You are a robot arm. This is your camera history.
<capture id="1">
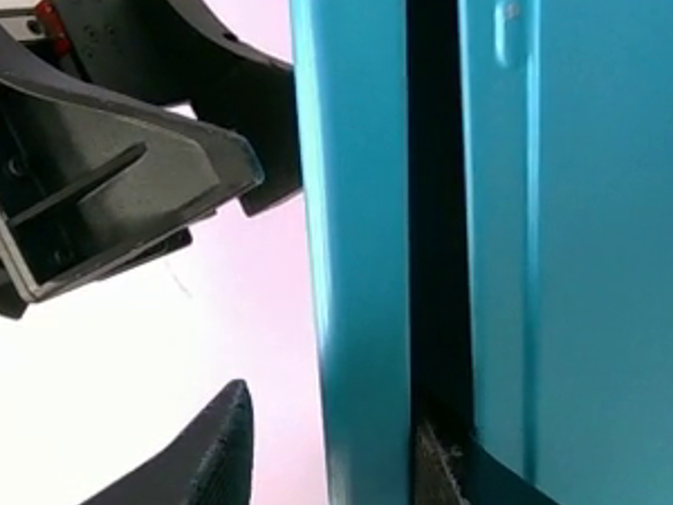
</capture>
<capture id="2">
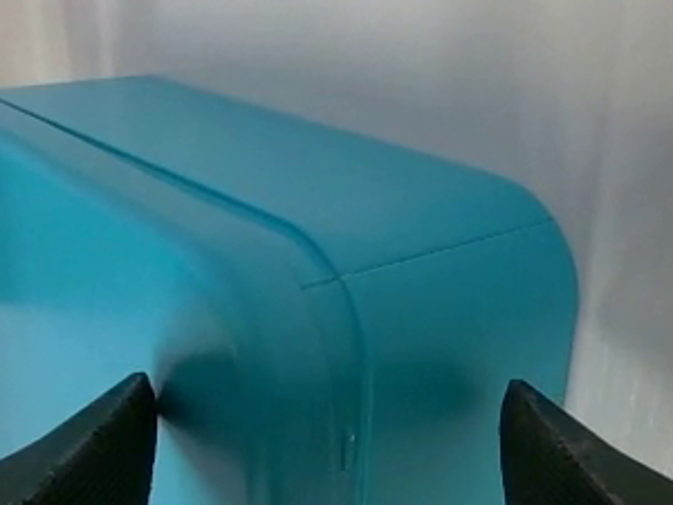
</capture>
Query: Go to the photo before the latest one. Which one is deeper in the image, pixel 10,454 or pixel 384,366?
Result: Pixel 10,454
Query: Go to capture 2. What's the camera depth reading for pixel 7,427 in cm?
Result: ~23.7 cm
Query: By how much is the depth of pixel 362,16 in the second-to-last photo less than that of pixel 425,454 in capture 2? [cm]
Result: 3.7 cm
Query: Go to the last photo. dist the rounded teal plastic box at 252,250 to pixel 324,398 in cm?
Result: ~2.4 cm
